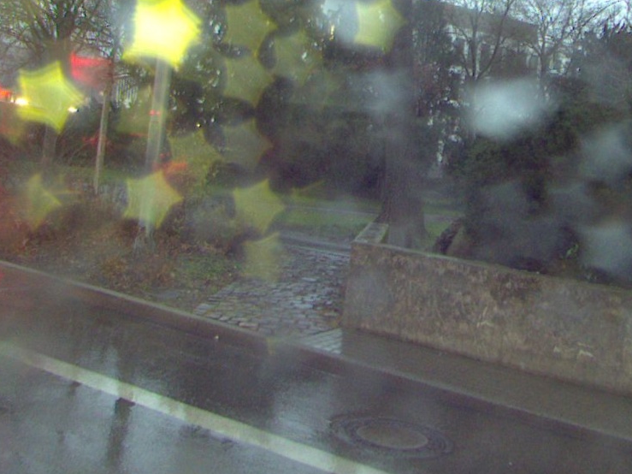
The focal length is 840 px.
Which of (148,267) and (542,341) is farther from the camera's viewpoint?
(148,267)

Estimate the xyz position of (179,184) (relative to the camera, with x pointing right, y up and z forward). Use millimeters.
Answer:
(-2086, 784, 13115)

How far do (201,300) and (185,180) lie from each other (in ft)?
15.4

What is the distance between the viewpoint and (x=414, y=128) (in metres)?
18.3

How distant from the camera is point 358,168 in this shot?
31.4m

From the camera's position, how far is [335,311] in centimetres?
860

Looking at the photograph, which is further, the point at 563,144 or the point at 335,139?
the point at 335,139

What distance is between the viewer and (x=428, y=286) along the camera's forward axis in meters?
7.46

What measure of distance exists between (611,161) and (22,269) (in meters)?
6.19

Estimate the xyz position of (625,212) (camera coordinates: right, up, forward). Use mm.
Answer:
(2801, 211, 7454)

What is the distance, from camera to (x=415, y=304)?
751 centimetres

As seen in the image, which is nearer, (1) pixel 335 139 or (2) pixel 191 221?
(2) pixel 191 221

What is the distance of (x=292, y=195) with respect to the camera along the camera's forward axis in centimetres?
3082

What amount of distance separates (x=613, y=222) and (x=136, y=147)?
25.7m

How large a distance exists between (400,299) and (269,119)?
23.8m

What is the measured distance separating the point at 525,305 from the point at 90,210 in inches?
273

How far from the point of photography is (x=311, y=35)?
3158 cm

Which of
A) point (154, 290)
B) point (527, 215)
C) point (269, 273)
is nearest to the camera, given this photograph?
point (527, 215)

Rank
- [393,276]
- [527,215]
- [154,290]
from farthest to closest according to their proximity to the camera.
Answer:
1. [154,290]
2. [527,215]
3. [393,276]

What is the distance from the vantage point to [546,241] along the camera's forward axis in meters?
8.16

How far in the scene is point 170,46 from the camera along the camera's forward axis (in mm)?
31966

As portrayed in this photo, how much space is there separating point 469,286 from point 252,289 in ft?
9.67

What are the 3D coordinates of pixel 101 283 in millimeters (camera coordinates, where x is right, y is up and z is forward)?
(-2233, -461, 9076)
